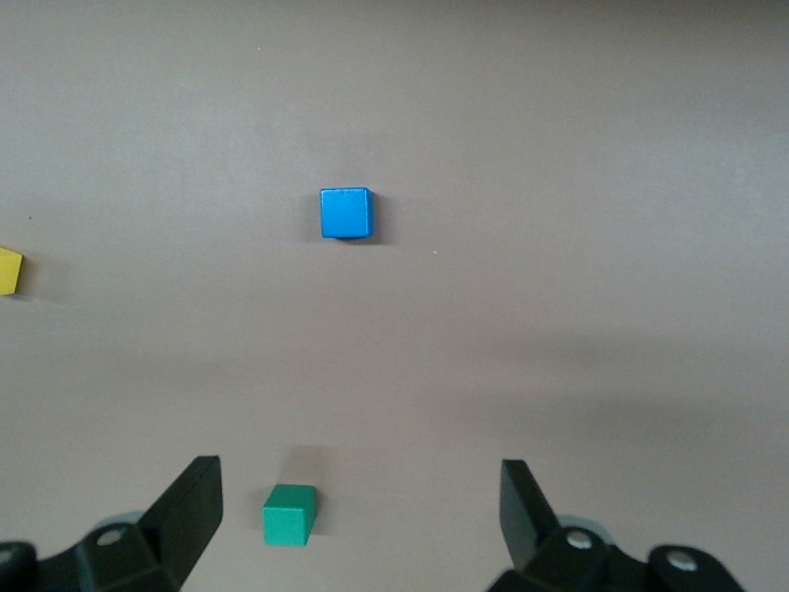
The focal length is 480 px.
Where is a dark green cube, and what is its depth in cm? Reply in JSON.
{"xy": [290, 513], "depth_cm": 53.5}
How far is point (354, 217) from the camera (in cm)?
48.7
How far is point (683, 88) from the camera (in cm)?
49.5
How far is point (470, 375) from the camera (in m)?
0.55
